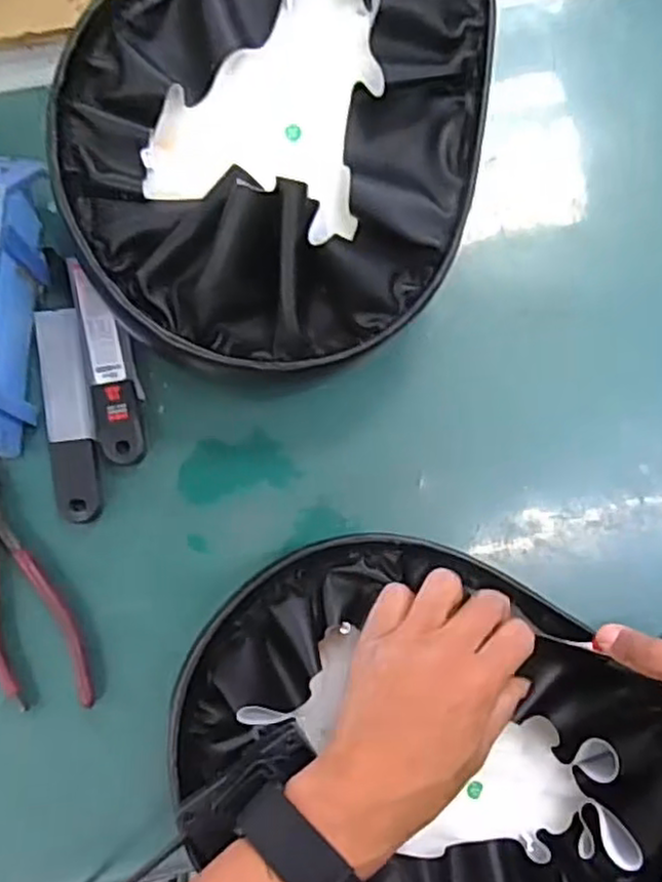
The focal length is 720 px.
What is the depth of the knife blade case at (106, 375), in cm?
44.1
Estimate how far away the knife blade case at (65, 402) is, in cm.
43.7
